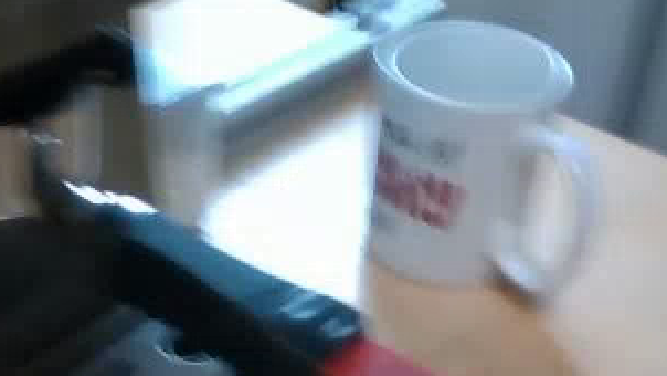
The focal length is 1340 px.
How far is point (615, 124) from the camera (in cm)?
137.5
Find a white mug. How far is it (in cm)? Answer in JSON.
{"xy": [440, 133], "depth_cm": 56.4}
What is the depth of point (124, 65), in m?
0.38
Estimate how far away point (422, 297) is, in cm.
60.6
